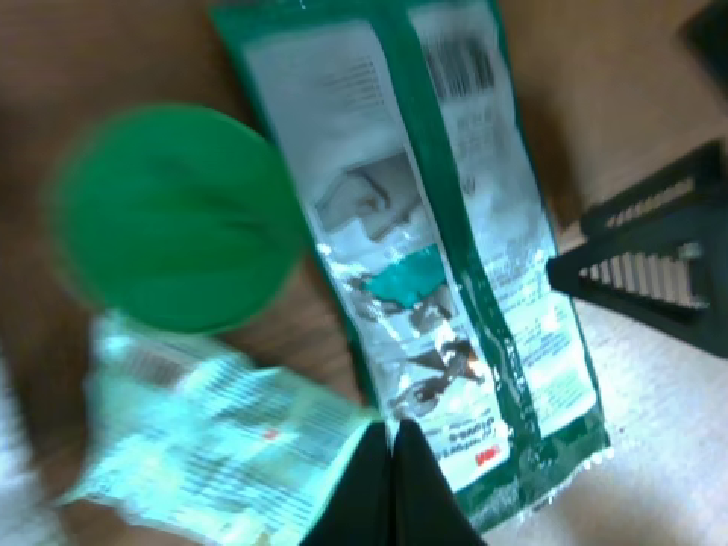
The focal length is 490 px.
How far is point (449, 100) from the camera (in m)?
0.24
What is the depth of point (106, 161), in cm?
13.2
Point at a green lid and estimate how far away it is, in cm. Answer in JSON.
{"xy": [178, 220], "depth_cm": 13.9}
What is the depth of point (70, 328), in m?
0.20
